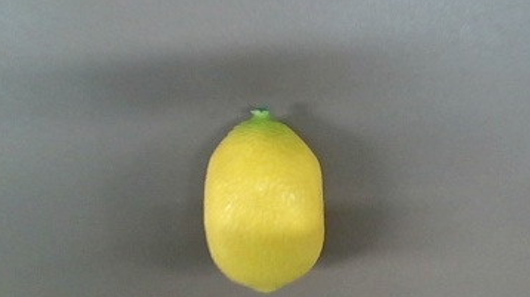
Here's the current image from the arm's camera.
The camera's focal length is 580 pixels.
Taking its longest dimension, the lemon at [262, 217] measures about 0.09 metres.
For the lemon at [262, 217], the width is 0.06 metres.
